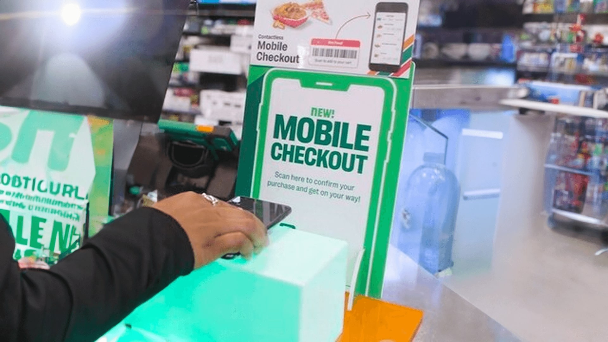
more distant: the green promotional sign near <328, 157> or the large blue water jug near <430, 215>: large blue water jug
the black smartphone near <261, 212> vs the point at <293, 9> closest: black smartphone near <261, 212>
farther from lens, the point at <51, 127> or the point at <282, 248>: point at <51, 127>
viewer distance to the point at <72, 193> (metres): 1.48
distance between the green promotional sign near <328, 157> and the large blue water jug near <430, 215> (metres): 1.23
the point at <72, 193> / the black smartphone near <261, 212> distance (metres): 0.40
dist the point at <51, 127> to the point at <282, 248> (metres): 0.55
